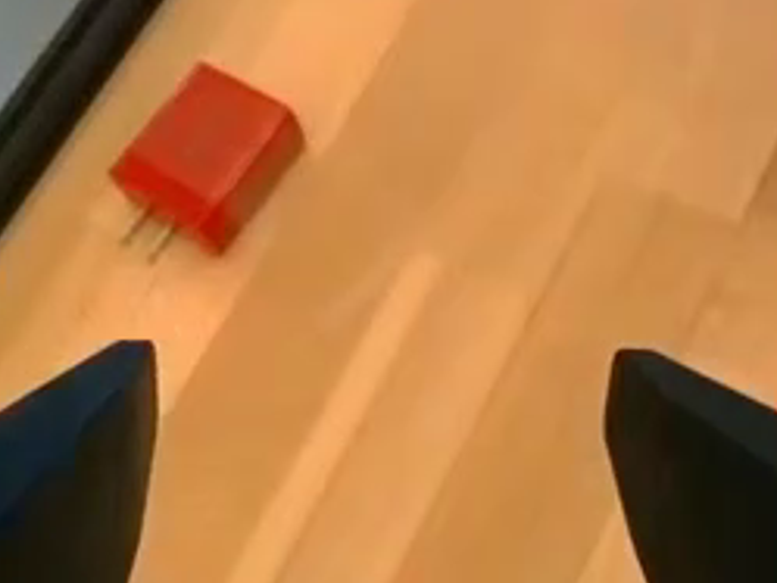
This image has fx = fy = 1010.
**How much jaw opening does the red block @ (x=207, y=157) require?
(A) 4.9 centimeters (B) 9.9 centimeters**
A

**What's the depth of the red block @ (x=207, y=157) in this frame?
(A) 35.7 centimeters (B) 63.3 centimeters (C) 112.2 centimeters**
A

